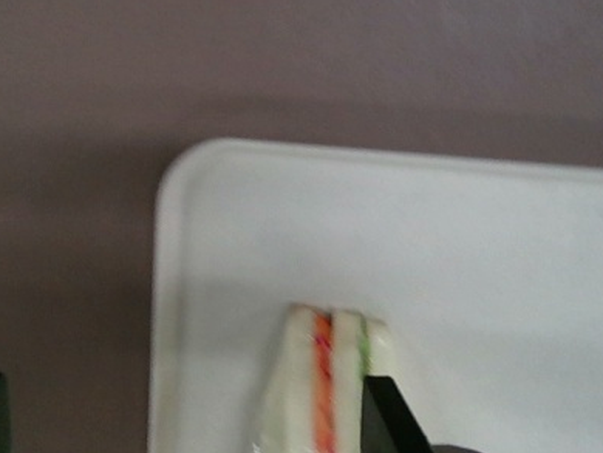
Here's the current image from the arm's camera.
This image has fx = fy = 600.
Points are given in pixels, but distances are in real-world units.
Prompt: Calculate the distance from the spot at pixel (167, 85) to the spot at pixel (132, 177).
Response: 47 millimetres

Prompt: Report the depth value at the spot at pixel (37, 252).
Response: 291 millimetres

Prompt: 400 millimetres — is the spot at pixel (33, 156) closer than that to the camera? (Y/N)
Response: Y

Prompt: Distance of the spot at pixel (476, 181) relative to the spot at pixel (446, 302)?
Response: 57 millimetres

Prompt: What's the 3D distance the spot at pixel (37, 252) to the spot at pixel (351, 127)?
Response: 167 millimetres

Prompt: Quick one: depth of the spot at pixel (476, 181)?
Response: 273 millimetres

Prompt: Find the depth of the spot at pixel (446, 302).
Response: 286 millimetres

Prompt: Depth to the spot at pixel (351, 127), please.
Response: 270 millimetres

